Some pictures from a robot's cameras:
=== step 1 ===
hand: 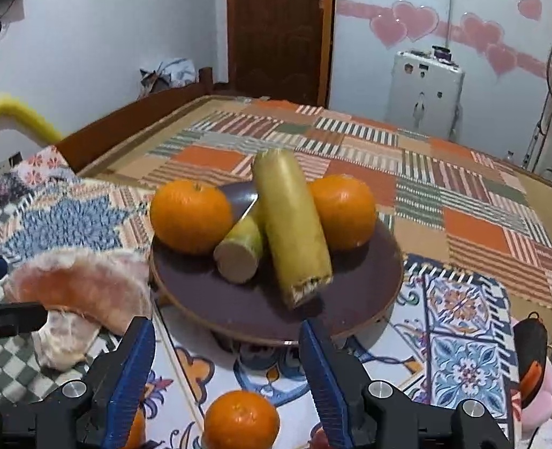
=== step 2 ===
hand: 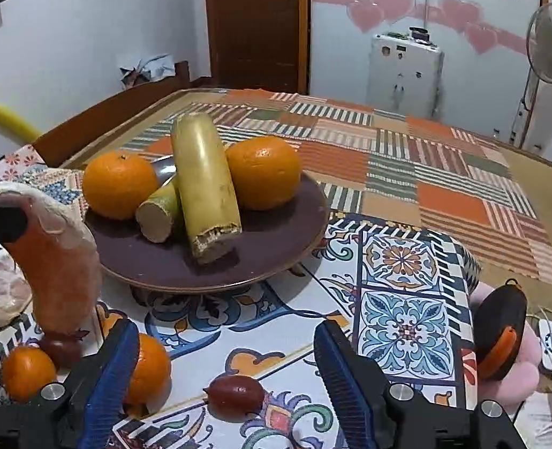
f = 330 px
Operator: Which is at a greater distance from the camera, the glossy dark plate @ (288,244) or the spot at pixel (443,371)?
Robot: the glossy dark plate @ (288,244)
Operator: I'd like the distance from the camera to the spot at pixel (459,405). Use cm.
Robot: about 14.8 cm
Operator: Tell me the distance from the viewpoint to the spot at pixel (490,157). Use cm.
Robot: about 95.1 cm
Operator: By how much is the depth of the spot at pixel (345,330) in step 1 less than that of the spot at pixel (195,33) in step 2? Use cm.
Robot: 226.4 cm
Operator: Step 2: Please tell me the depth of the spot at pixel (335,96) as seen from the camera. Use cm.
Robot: about 199.5 cm
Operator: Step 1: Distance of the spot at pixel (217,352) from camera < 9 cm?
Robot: no
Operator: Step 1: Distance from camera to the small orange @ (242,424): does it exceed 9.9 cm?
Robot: yes
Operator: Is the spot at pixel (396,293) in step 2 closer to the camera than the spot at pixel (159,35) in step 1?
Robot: yes
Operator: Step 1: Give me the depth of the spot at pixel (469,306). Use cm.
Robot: about 24.4 cm
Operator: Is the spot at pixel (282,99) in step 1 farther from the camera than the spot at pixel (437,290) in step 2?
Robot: yes
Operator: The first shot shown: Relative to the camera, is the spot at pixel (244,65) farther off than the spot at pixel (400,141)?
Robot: yes
